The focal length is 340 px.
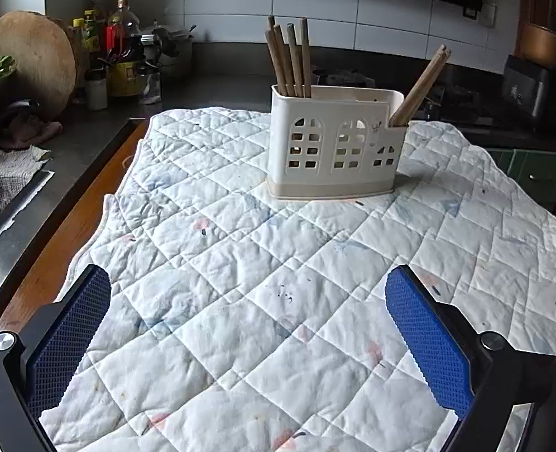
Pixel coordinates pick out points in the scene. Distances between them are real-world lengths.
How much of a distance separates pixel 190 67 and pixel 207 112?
45.3 cm

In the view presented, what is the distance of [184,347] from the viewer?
0.897 feet

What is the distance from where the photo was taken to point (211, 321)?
29.7 centimetres

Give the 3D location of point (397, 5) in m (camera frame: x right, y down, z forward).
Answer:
(0.494, -0.833, 1.086)

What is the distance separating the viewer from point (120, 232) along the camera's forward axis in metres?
0.386

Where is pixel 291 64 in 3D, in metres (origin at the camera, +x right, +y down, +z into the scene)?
(0.017, -0.177, 0.351)

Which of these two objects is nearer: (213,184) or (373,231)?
(373,231)

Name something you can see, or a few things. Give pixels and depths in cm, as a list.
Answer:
- cream utensil holder (334,146): 43.3 cm
- white quilted mat (301,313): 31.4 cm
- cloth (4,174): 48.1 cm
- round cutting board (32,62): 58.5 cm

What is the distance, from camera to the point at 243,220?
42.5cm

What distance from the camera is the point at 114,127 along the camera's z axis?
0.697m

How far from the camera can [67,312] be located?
0.081 m

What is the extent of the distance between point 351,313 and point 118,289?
9.00 inches

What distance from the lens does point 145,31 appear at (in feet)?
2.955

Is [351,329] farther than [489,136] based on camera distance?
No

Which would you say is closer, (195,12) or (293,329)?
(293,329)

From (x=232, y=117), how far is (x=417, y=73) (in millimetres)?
938

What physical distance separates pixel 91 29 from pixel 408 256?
990 millimetres

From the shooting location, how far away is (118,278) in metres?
0.327
